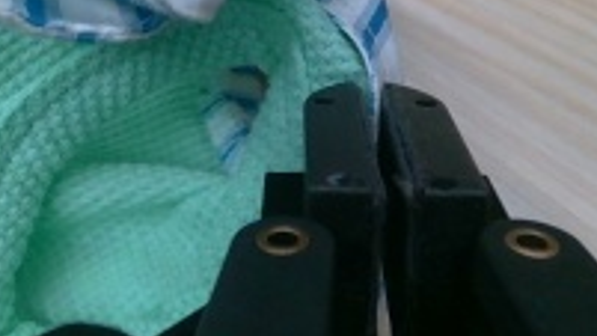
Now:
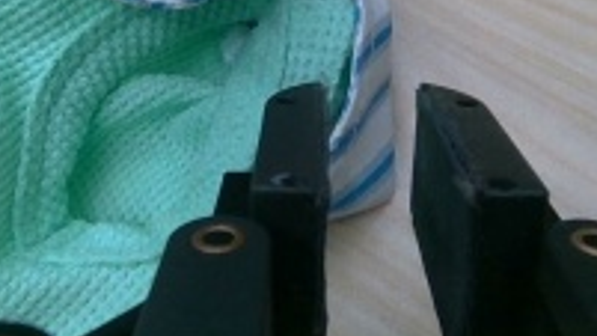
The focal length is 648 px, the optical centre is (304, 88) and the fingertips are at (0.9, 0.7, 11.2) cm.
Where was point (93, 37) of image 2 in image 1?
[41, 100]
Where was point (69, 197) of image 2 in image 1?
[17, 295]
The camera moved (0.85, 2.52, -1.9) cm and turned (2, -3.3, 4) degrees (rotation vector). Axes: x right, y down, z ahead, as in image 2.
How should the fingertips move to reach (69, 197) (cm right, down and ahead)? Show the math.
In image 1: (17, 295)
Lens distortion: small
Corrected for the turn = (17, 295) rotated by (-2, 3.3, -4) degrees = (73, 333)
Disparity in y = 333 − 197 = 136 px
Pixels from centre = 333 − 88 = 245 px
Depth = (focal length × move down − pixels from centre × move ahead) ÷ disparity = (648 × 2.52 − 245 × (-1.9)) ÷ 136 = (1632.96 − (-465.5)) ÷ 136 = 2098.46 ÷ 136 = 15.4 cm
Right of the camera = (x − centre x) × depth ÷ focal length = (69 − 304) × 15.4 ÷ 648 = -5.6 cm
Down from the camera = (y − centre y) × depth ÷ focal length = (197 − 88) × 15.4 ÷ 648 = 2.6 cm
Offset = (right, down, depth) − fingertips = (-5.6, 2.6, 15.4) − (0.9, 0.7, 11.2) = (-6.5, 1.9, 4.2) cm
Would closing now pinch that exact spot? no
